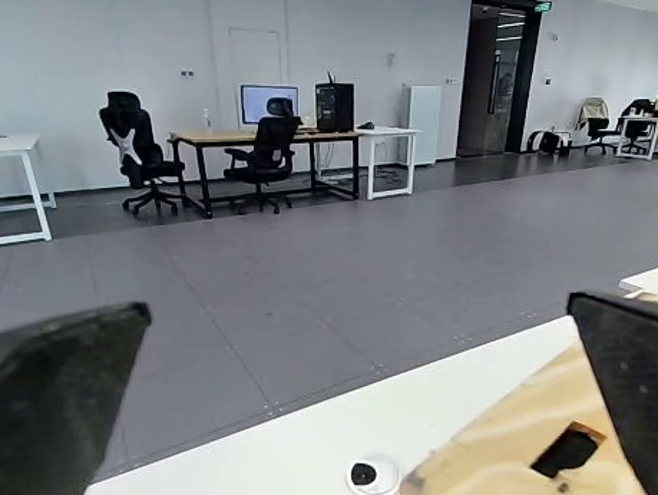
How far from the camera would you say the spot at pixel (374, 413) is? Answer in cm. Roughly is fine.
53 cm
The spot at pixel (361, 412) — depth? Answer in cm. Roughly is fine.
53 cm
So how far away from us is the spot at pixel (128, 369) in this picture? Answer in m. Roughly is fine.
0.09 m
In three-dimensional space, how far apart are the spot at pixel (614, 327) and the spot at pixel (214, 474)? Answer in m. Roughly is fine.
0.46 m
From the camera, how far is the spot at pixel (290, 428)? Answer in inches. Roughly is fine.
20 in
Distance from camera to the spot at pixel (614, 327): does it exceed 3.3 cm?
yes
